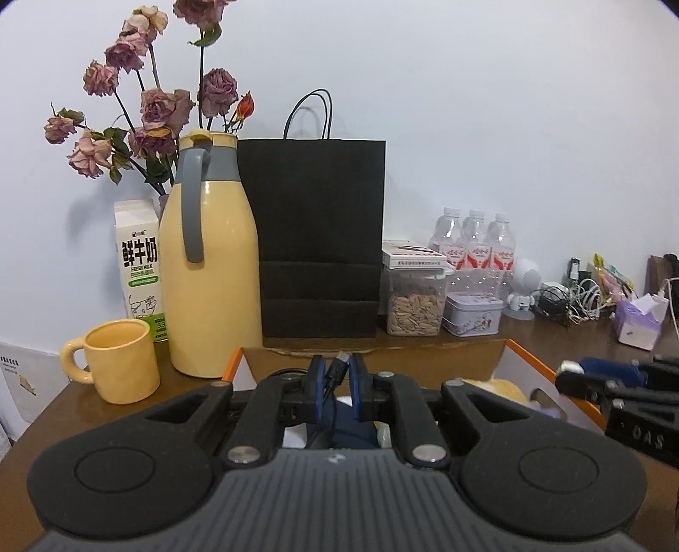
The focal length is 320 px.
The point at [162, 254] has a depth from the camera of 35cm.
The camera is separated from the point at [495, 250] by 61cm.
The point at [433, 370] and the point at [130, 198] differ in depth, and the closer of them is the point at [433, 370].
The distance between the lens and the point at [136, 442] is 5cm.
From the viewpoint of this photo, the point at [224, 29] is 48cm away.
The distance from the camera to the point at [136, 345] is 31cm.
